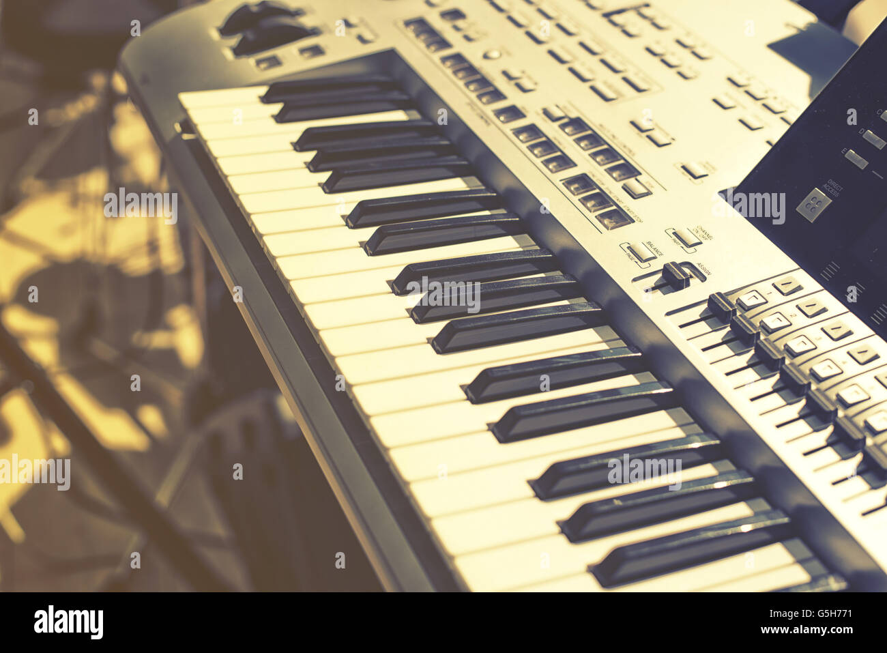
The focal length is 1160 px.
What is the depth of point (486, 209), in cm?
68.2
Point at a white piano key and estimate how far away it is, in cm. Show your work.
Location: (567, 553)
Edge pixels: (463, 576), (750, 510)
Size in the image = √((750 − 463)² + (576 − 510)²) = 294 px
True size ≈ 12.7 cm
Depth = focal length × true size ÷ size in the image = 1160 × 12.7 ÷ 294 = 50.1 cm
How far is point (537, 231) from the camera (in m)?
0.659
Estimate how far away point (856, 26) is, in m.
0.758
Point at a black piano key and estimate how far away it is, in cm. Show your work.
Location: (691, 547)
Edge pixels: (591, 572), (790, 523)
Size in the image = √((790 − 591)² + (572 − 523)²) = 205 px
True size ≈ 9.0 cm
Depth = focal length × true size ÷ size in the image = 1160 × 9.0 ÷ 205 = 50.9 cm
